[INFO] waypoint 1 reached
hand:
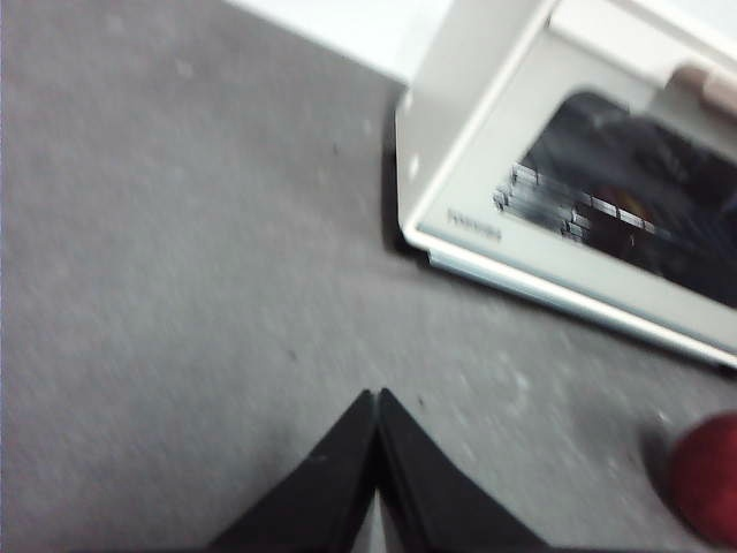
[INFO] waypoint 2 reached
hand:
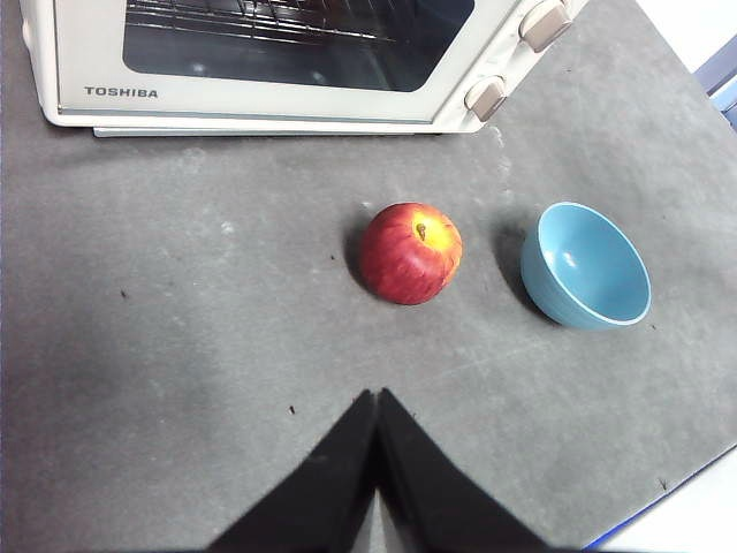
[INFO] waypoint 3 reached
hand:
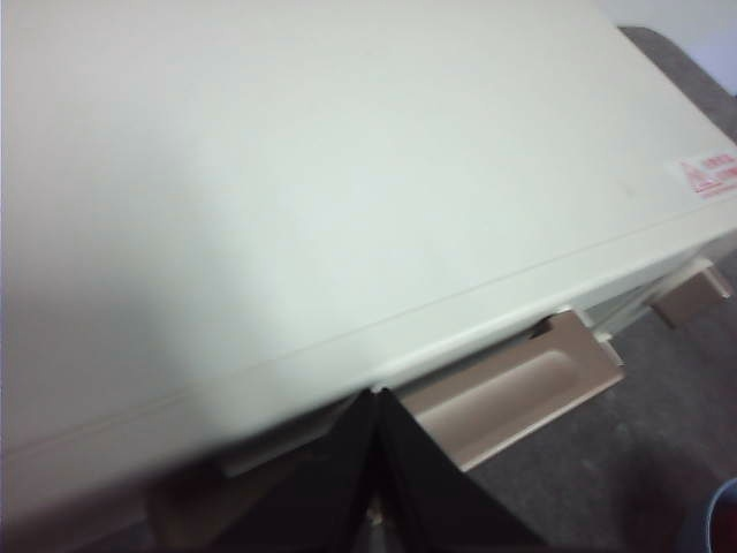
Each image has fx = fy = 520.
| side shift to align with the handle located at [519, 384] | Right 3.9 centimetres. |
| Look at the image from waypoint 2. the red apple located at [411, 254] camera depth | 36.3 centimetres. |
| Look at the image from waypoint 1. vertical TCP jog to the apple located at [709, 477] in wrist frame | Down 13.5 centimetres. |
